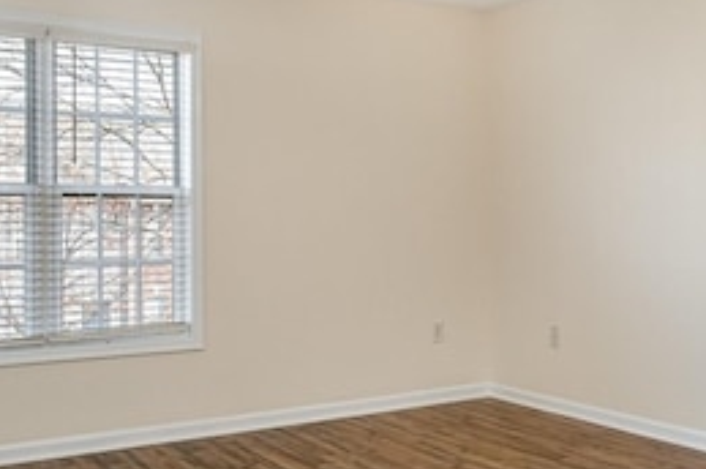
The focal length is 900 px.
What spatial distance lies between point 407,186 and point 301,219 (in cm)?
76

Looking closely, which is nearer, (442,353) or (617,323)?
(617,323)

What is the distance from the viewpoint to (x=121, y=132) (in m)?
4.98

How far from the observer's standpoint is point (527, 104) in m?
5.65

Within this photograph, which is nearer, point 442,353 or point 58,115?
point 58,115

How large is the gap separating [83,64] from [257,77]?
36.4 inches

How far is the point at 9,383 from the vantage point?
4661mm

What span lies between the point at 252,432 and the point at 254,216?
1.21m

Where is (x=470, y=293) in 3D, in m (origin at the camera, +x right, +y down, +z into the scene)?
(0.80, 0.39, 5.94)

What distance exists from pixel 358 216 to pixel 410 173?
1.53 feet

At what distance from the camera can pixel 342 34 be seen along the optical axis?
18.0 feet

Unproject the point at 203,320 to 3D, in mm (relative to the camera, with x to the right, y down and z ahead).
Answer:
(-800, 472, 5106)

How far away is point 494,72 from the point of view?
5.94 metres

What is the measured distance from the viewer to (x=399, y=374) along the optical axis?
18.7ft

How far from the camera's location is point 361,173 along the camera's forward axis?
5.56 metres

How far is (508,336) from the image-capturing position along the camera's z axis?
5.86 meters

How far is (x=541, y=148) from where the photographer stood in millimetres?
5541

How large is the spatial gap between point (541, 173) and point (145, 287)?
2436mm

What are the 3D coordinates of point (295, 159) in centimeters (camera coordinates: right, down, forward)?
(-32, -44, 537)

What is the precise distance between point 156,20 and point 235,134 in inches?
28.9
